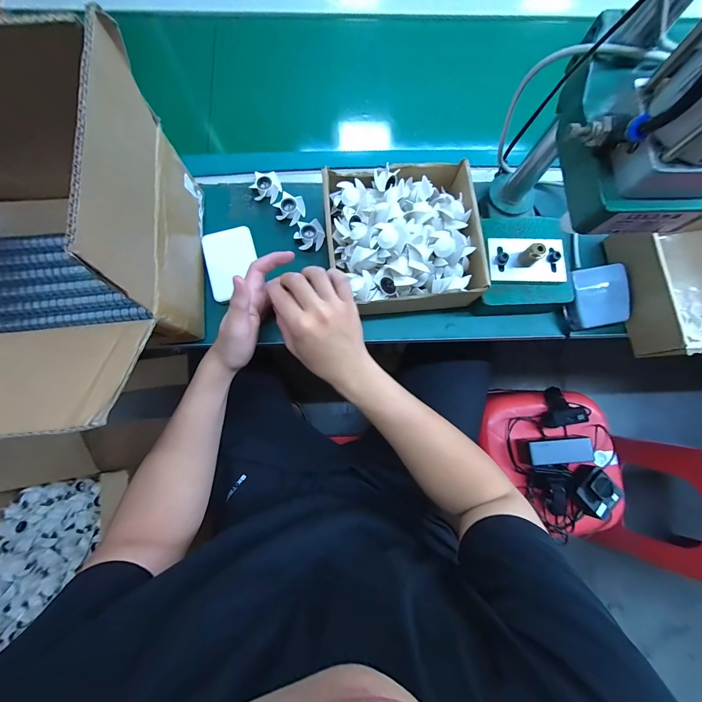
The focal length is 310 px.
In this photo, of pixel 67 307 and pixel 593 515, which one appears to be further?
pixel 593 515

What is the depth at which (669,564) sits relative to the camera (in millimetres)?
825

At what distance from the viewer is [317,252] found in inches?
17.89

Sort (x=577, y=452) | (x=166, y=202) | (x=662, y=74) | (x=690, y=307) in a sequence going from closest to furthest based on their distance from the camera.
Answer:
(x=662, y=74), (x=166, y=202), (x=690, y=307), (x=577, y=452)

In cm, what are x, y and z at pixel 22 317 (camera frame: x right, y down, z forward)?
(-41.5, -4.2, 38.6)

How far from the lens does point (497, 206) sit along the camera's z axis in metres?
0.438

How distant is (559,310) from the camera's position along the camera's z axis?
442mm

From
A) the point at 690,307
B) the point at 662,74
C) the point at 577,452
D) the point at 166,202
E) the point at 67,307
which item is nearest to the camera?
the point at 662,74

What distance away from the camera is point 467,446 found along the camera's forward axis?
14.33 inches

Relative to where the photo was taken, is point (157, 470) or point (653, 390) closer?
point (157, 470)

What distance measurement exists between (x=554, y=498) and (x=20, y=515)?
1124 millimetres

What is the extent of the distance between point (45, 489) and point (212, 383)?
2.131 ft

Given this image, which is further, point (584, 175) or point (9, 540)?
point (9, 540)

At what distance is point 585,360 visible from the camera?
3.666ft

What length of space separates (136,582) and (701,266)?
2.802 feet

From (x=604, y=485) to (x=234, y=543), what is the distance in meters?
0.667

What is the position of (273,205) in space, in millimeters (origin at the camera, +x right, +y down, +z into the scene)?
(-114, -214, 450)

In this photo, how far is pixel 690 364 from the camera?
3.579ft

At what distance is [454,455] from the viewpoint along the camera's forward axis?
364 mm

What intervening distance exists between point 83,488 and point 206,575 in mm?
627

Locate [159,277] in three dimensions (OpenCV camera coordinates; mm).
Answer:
(-205, -79, 327)

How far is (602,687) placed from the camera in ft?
0.551

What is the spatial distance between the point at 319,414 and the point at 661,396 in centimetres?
126.0
